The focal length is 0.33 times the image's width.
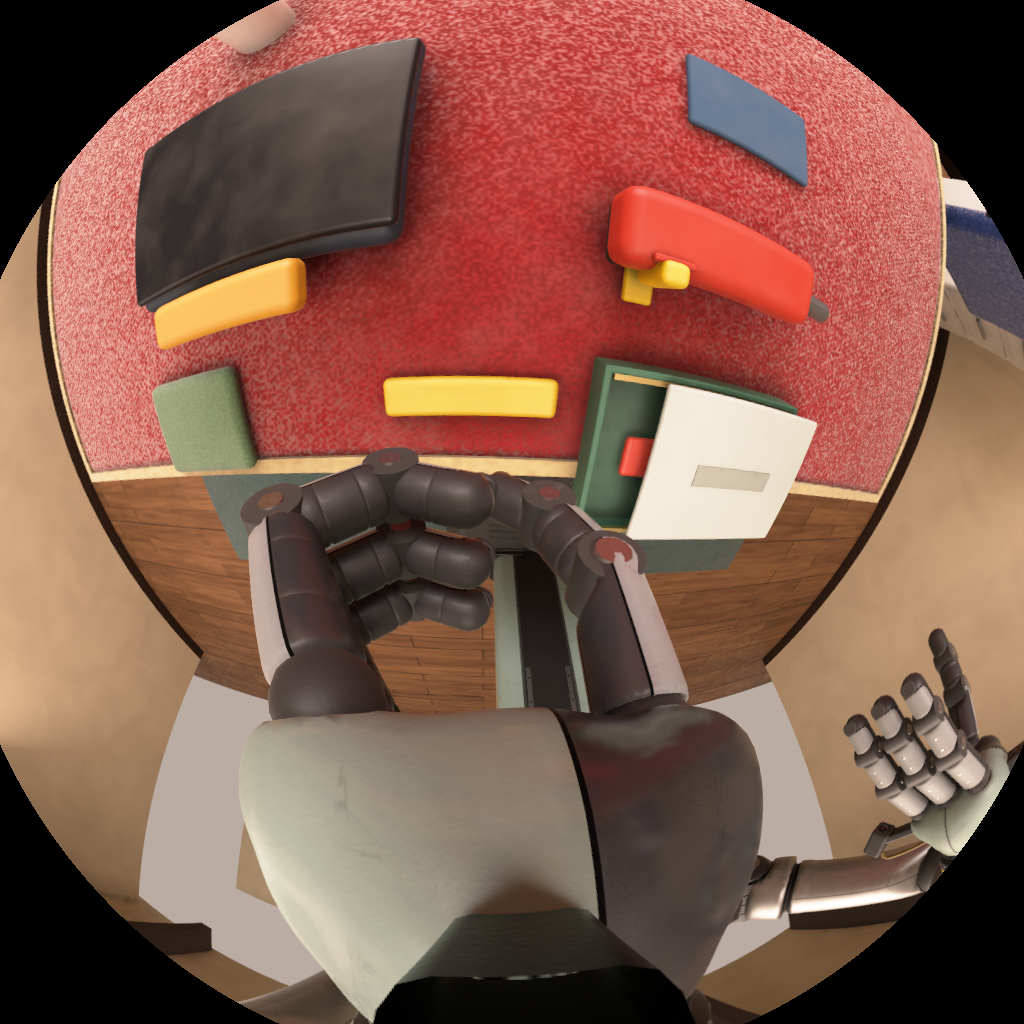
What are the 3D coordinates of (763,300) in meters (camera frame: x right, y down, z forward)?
(0.165, -0.139, 0.148)

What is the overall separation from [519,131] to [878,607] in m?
3.007

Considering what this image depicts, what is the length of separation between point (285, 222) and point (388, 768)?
0.844 feet

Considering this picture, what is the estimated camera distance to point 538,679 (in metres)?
0.689

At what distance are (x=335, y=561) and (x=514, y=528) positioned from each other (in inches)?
2.50

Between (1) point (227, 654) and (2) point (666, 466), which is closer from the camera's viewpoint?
(2) point (666, 466)

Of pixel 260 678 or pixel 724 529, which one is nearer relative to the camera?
pixel 724 529

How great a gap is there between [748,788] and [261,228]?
304mm

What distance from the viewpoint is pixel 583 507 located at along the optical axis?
0.275 meters

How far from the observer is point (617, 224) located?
137mm

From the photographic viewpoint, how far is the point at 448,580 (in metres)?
0.096

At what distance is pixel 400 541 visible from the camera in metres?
0.095

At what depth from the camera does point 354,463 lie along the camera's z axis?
0.268 metres

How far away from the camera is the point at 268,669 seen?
0.124ft

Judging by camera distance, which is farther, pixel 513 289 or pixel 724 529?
pixel 724 529

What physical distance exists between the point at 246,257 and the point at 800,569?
2693mm

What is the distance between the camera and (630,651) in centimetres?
6.7

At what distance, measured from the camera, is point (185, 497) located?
3.698ft

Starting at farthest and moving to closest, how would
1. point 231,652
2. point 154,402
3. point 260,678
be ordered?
point 260,678 > point 231,652 > point 154,402

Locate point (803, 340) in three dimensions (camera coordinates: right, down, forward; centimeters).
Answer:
(27.8, -16.3, 20.8)

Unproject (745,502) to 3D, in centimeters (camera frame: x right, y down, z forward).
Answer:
(22.1, -0.9, 26.8)

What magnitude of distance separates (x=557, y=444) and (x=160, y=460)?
0.454m

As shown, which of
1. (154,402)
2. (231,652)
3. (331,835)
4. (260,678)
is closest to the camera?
(331,835)
